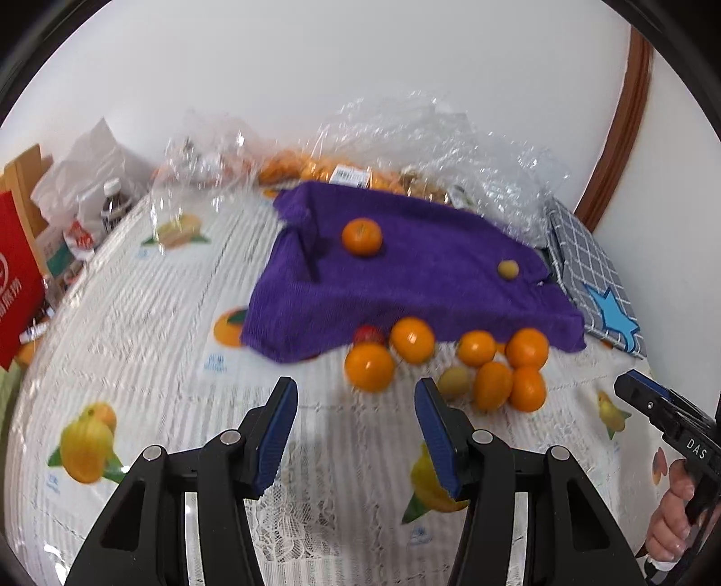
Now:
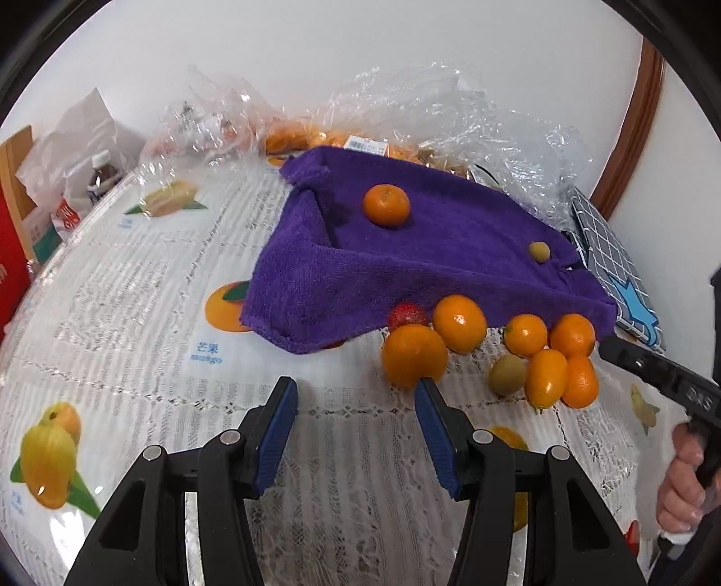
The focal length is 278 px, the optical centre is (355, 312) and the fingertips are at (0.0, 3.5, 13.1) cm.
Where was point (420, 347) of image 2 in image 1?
[370, 362]
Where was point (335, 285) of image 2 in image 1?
[310, 313]
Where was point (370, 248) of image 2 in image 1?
[345, 279]
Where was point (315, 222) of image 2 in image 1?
[297, 261]
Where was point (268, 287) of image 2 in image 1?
[260, 315]
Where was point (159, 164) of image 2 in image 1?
[168, 200]
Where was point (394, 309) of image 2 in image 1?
[358, 330]
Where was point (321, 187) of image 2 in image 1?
[303, 228]
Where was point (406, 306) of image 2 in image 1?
[367, 327]
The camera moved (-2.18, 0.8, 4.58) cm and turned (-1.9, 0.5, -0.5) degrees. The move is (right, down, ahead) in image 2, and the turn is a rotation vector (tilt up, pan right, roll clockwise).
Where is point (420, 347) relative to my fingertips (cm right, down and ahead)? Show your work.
Same point in image 1: (370, 362)
Lens distortion: small
With the camera's turn undone = (370, 362) rotated by (1.9, -0.5, 0.5) degrees = (367, 353)
Disparity in x = 367 − 420 = -53 px
Pixels from centre = 367 − 355 = 12 px
Depth = (focal length × move right − pixels from centre × move ahead) / disparity = (278 × (-2.18) − 12 × 4.58) / (-53) = (-606.04 − 54.96) / (-53) = -661 / (-53) = 12.5 cm
Right of the camera = (x − centre x) × depth / focal length = (420 − 355) × 12.5 / 278 = 2.9 cm
Down from the camera = (y − centre y) × depth / focal length = (347 − 312) × 12.5 / 278 = 1.6 cm
Offset = (right, down, depth) − fingertips = (2.9, 1.6, 12.5) − (0.0, 3.5, 13.1) = (2.9, -1.9, -0.6) cm
Between the fingers? no
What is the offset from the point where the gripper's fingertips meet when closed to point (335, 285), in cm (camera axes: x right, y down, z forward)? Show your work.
Same point in image 1: (310, 313)
Lens distortion: small
With the camera's turn undone = (310, 313) rotated by (1.9, -0.5, 0.5) degrees = (308, 303)
Disparity in x = 308 − 335 = -27 px
Pixels from centre = 308 − 355 = -47 px
Depth = (focal length × move right − pixels from centre × move ahead) / disparity = (278 × (-2.18) − (-47) × 4.58) / (-27) = (-606.04 − (-215.26)) / (-27) = -390.78 / (-27) = 14.5 cm
Right of the camera = (x − centre x) × depth / focal length = (335 − 355) × 14.5 / 278 = -1.0 cm
Down from the camera = (y − centre y) × depth / focal length = (285 − 312) × 14.5 / 278 = -1.4 cm
Offset = (right, down, depth) − fingertips = (-1.0, -1.4, 14.5) − (0.0, 3.5, 13.1) = (-1.0, -4.9, 1.4) cm
Between the fingers? no
